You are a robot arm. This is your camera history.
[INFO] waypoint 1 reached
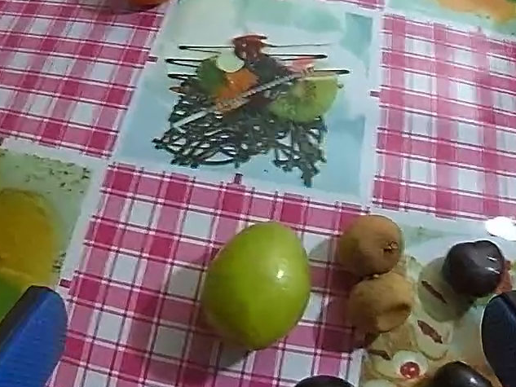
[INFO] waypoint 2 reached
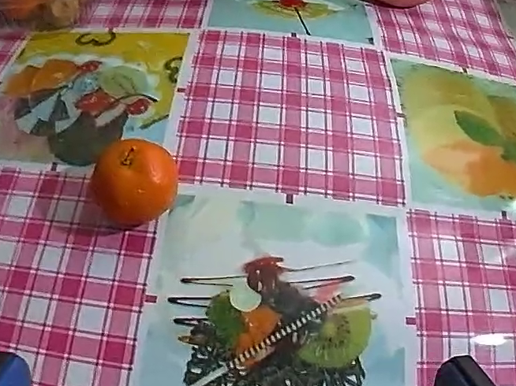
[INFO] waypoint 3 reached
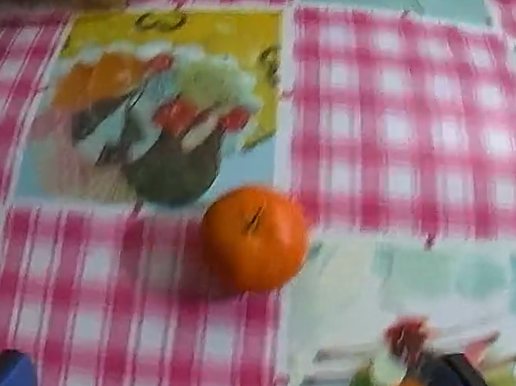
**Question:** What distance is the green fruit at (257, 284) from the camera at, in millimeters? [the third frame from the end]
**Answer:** About 169 millimetres from the camera.

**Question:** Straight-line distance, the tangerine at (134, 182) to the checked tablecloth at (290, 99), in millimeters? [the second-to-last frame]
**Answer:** Approximately 113 millimetres.

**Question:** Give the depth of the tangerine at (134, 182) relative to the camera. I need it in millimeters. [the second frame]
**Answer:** That's 207 millimetres.

